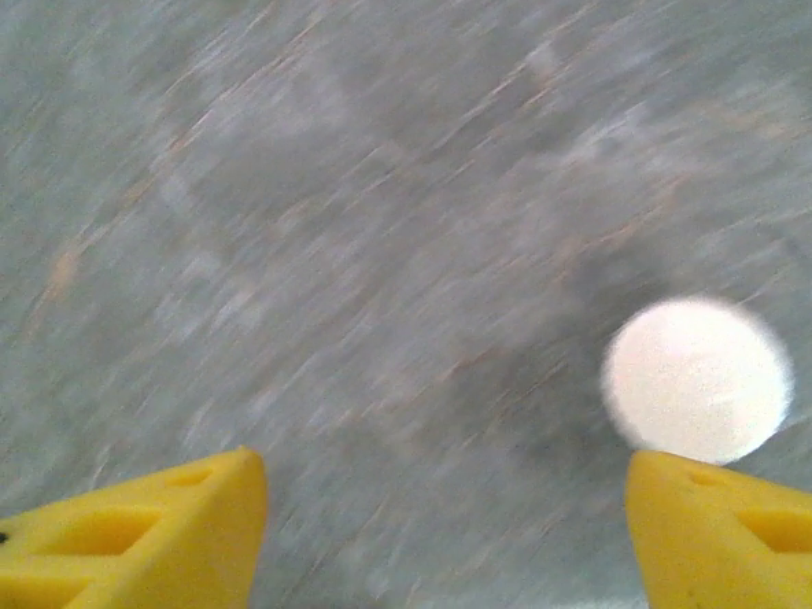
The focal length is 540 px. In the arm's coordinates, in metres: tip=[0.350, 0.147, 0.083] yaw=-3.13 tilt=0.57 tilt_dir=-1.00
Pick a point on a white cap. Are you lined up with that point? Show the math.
White cap: pixel (696, 383)
Going straight down, the gripper lands at: (520, 400)
Gap right in the picture ≈ 0.046 m
Gap up in the picture ≈ 0.009 m
Picture right, in the arm's axes = (cos(yaw), sin(yaw)) = (cos(-3.13), sin(-3.13)) = (-1.000, -0.012)
Picture up, in the arm's axes = (-sin(yaw), cos(yaw)) = (0.012, -1.000)
Move = gap right * picture right + gap up * picture up = 0.046 * (-1.000, -0.012) + 0.009 * (0.012, -1.000) = (-0.046, -0.010) m
New position = tip + move = (0.350, 0.147) + (-0.046, -0.010) = (0.304, 0.137) m
Distance to move = sqrt((-0.046)^2 + (-0.010)^2) = 0.047 m
Lined up (within 0.02 m)? 0.047 >= 0.02, so no
